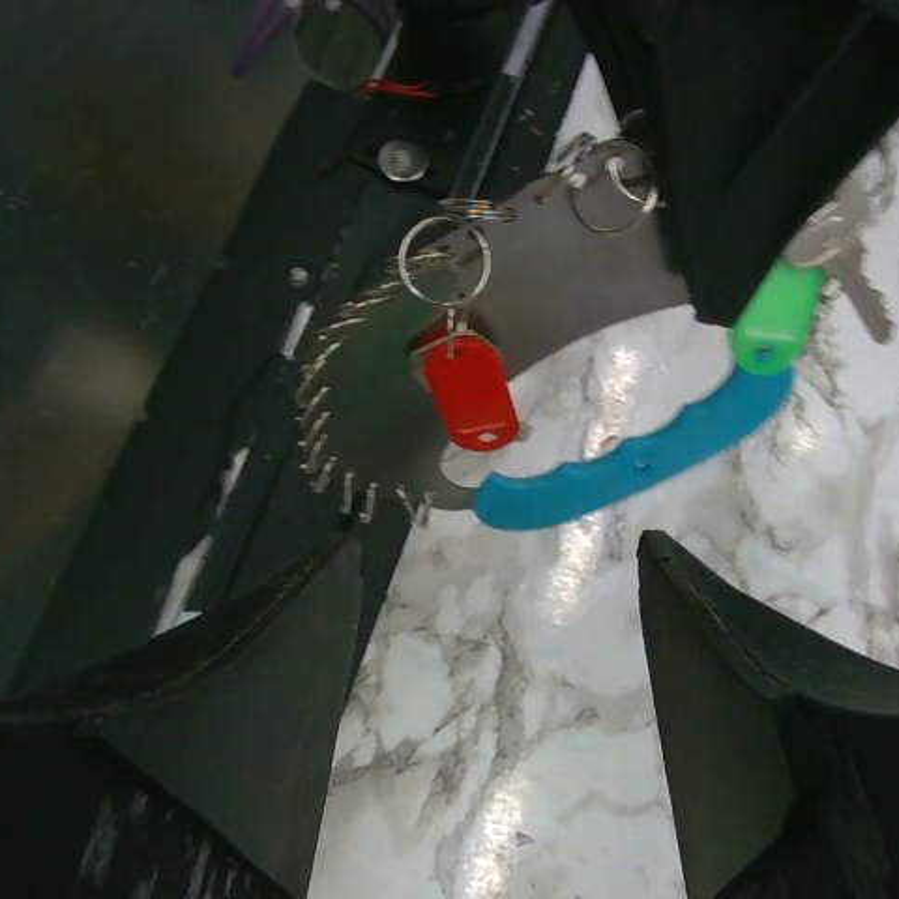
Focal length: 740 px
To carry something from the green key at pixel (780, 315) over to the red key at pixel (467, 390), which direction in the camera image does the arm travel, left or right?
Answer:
left
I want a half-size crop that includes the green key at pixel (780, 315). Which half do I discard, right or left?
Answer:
left
